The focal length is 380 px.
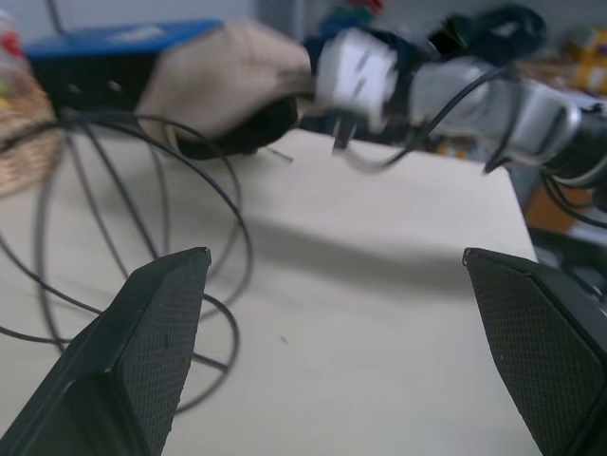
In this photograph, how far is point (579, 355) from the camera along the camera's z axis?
61 millimetres

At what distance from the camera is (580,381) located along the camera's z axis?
6.0 cm

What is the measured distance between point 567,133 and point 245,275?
314mm

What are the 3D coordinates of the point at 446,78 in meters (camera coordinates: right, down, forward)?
(0.119, -0.126, 0.309)

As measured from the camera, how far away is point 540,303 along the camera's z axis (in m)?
0.071

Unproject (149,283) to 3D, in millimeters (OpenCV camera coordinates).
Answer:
(-31, 11, 74)

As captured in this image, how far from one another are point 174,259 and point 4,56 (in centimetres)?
58.5

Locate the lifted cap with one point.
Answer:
[228,81]

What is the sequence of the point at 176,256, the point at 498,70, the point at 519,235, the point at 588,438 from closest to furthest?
the point at 588,438, the point at 176,256, the point at 498,70, the point at 519,235

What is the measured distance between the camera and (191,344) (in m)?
0.085

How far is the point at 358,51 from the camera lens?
1.046 ft

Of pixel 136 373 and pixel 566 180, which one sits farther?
pixel 566 180

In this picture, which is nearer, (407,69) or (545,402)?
(545,402)

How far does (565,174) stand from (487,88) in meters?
0.107

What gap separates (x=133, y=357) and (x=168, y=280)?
1.9 centimetres

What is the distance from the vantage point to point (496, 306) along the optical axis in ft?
0.282

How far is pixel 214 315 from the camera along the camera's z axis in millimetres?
345

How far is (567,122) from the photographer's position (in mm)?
299
